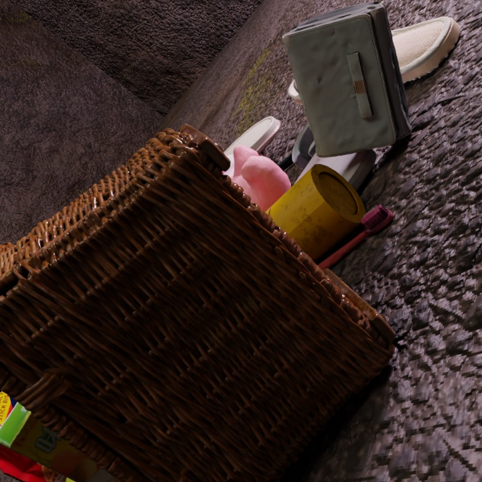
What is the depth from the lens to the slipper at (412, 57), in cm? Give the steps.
Edge pixels: (288, 87), (458, 39)
Physical size parallel to the image plane: about 21.3 cm
Size in pixels = sqrt((458 - 288)^2 + (87 - 39)^2) = 177 px
Focal length: about 610 px
Depth = focal length * physical size / size in pixels = 610 * 21.3 / 177 = 73.4 cm
